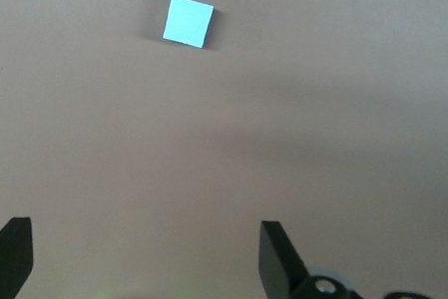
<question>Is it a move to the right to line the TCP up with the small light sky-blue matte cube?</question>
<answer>Yep</answer>
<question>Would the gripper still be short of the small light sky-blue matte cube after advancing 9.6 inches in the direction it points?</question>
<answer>Yep</answer>
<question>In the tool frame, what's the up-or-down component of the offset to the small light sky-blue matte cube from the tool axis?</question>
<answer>Up: 5.5 inches</answer>
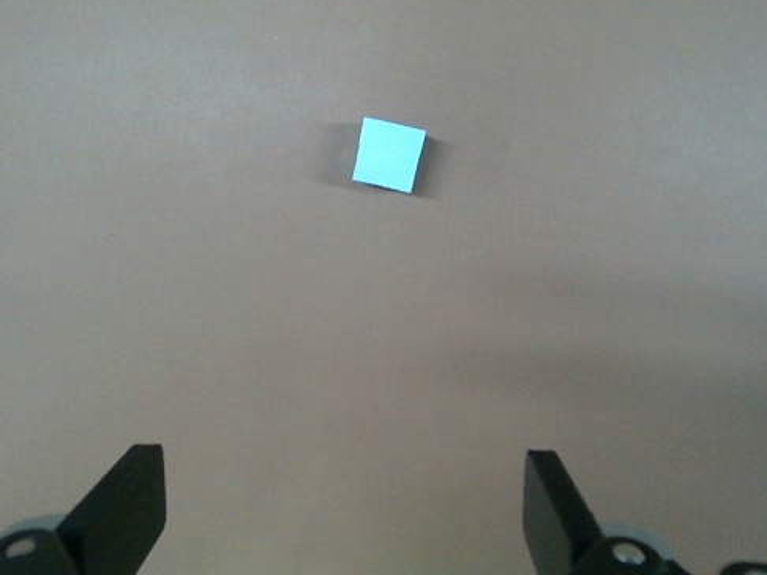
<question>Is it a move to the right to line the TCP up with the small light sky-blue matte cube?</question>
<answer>Yep</answer>
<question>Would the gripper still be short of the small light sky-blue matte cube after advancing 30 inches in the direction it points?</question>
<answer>Nope</answer>
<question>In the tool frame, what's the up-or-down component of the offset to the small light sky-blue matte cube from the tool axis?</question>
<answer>Up: 4.9 inches</answer>
